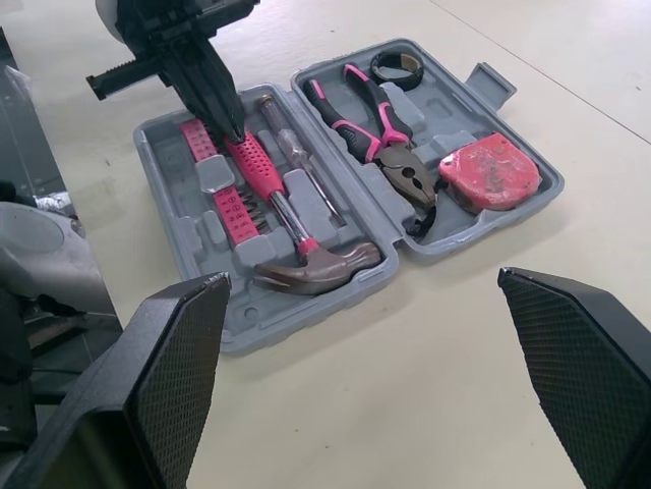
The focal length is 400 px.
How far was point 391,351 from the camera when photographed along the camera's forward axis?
9.17 inches

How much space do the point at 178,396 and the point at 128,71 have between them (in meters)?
0.254

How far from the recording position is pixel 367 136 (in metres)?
0.292

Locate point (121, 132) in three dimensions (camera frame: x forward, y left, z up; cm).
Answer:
(33.2, 17.3, 9.7)

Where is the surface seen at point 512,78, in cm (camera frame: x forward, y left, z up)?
(36.2, -16.6, 15.4)

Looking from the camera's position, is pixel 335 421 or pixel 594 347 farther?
pixel 335 421

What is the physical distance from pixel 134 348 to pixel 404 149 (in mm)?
255

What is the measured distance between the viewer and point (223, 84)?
25.4 centimetres

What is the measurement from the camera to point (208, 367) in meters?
0.086

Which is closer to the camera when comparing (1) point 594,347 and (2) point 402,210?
(1) point 594,347

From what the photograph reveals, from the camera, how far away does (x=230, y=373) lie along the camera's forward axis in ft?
0.746

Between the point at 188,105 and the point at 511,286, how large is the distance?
23.0 cm

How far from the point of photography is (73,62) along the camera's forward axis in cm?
38.5

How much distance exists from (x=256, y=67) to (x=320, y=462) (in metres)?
0.334

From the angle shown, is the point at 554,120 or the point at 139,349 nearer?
the point at 139,349

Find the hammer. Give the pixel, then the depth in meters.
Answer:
(277, 199), 0.270 meters

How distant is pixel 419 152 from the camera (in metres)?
0.293

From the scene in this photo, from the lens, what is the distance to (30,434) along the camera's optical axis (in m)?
0.299

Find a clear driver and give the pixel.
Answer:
(296, 153)
